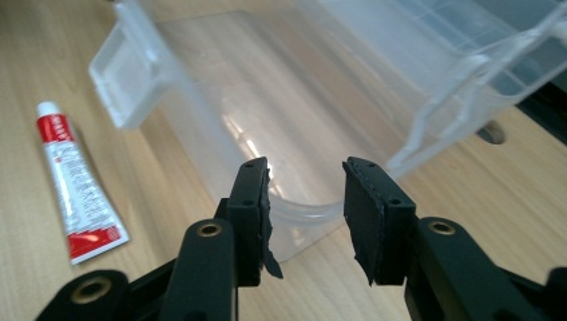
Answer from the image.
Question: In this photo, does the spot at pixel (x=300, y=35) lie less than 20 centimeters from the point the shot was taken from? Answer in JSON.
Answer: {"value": false}

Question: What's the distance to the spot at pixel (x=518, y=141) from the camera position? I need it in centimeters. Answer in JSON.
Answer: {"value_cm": 35.4}

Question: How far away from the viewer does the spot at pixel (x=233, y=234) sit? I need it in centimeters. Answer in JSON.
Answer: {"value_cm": 6.7}

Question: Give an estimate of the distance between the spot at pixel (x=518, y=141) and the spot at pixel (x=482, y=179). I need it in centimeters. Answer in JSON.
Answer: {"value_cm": 10.5}

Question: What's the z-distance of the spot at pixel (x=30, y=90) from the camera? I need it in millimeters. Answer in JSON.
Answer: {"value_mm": 256}

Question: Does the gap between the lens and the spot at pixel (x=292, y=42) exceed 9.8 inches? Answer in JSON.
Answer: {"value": true}

